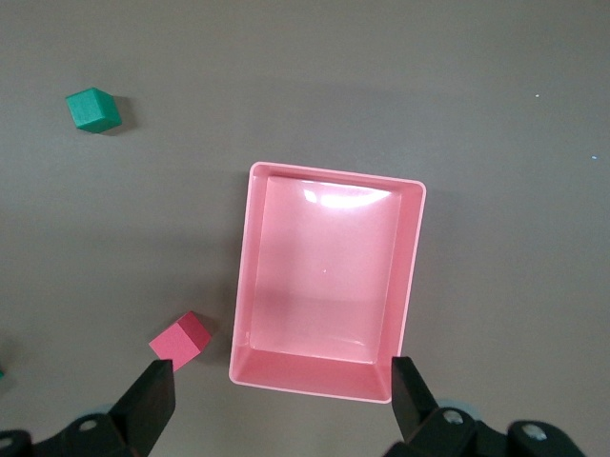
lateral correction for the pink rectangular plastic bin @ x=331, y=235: 2 inches right
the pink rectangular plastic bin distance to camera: 24 inches
